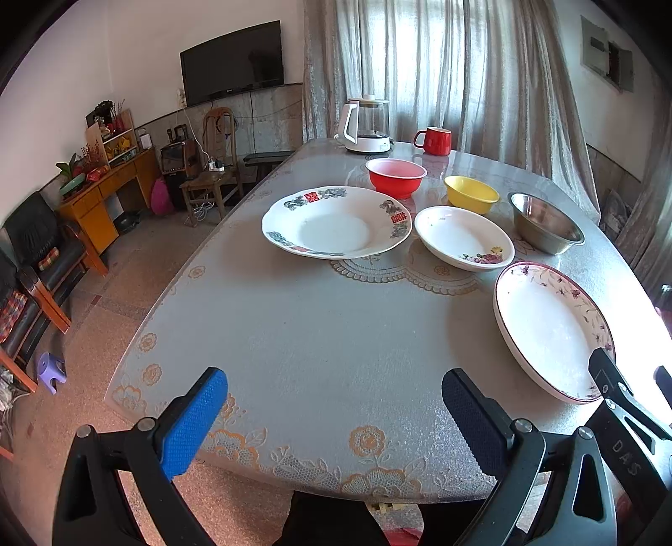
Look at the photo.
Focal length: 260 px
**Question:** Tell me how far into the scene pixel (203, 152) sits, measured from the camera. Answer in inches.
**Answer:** Roughly 77.3 inches from the viewpoint.

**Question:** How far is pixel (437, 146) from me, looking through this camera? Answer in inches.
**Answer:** Somewhere near 26.1 inches.

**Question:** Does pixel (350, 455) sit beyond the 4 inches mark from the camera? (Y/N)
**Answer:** Y

